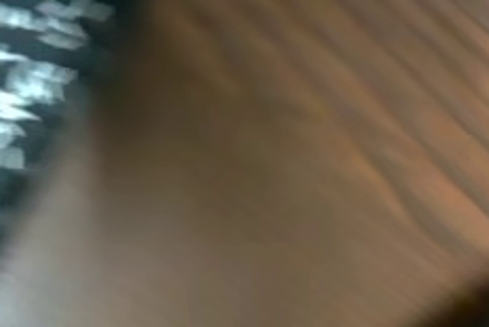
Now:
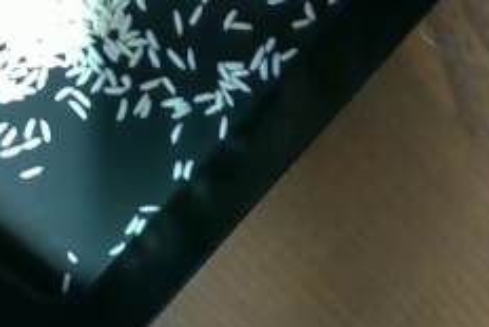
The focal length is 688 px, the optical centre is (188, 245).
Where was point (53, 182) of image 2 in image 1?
out of view
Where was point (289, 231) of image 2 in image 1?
[106, 243]
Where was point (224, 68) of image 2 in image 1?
out of view
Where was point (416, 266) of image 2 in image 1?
[244, 255]
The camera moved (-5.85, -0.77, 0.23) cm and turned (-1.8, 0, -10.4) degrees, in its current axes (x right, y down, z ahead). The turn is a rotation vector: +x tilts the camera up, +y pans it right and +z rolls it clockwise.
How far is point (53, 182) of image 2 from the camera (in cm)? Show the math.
Match in image 1: out of view, so can't triangulate
Depth by eye ≈ 20.4 cm
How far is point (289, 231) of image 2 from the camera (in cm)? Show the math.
Match in image 1: (106, 243)
Lens distortion: small
Without the rotation = (106, 243) rotated by (1.8, 0, 10.4) degrees = (110, 207)
Shift in x = 110 − 289 = -179 px
Pixels from centre = 110 − 188 = -78 px
Depth = (focal length × move right − pixels from centre × move ahead) / shift = (688 × (-5.85) − (-78) × 0.23) / (-179) = (-4024.8 − (-17.94)) / (-179) = -4006.86 / (-179) = 22.4 cm
